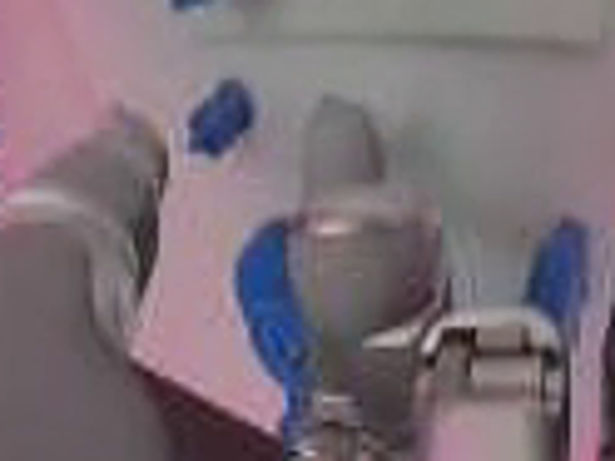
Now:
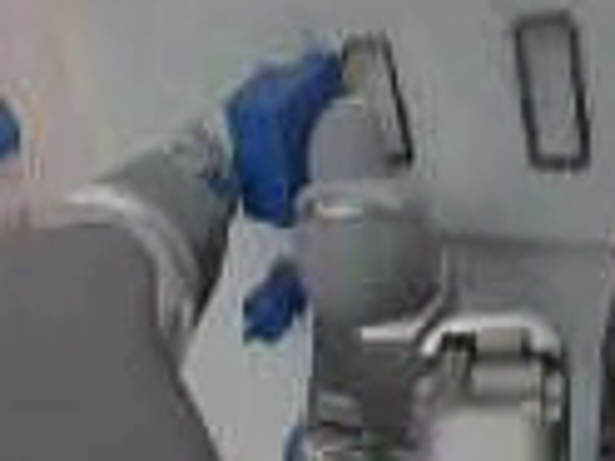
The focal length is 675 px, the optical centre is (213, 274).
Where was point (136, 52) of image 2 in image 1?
out of view
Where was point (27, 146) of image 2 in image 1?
out of view
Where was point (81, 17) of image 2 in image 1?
out of view
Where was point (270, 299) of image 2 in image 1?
[216, 115]
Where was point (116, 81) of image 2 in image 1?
out of view
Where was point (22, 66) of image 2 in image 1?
out of view
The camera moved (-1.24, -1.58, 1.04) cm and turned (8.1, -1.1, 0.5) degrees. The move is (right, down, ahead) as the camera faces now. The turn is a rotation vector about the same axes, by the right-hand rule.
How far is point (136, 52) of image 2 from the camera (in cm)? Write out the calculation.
Match in image 1: out of view, so can't triangulate
Estimated depth ≈ 17.9 cm
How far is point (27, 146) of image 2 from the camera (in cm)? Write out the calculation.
Match in image 1: out of view, so can't triangulate
Estimated depth ≈ 23.5 cm
